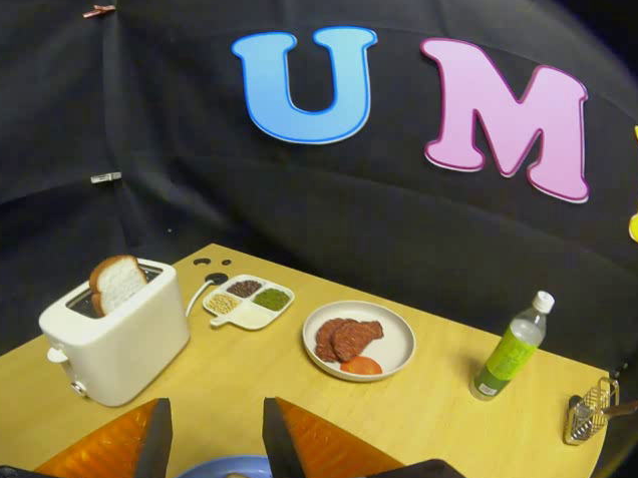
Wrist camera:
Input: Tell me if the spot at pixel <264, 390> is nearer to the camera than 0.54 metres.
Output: Yep.
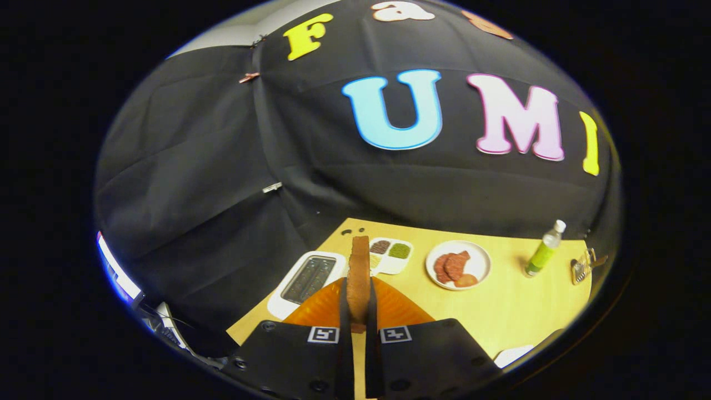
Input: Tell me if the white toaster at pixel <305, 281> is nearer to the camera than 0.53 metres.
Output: Yep.
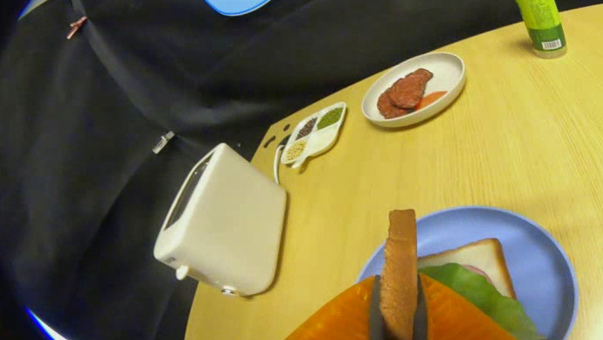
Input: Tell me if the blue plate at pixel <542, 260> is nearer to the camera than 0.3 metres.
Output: Yep.
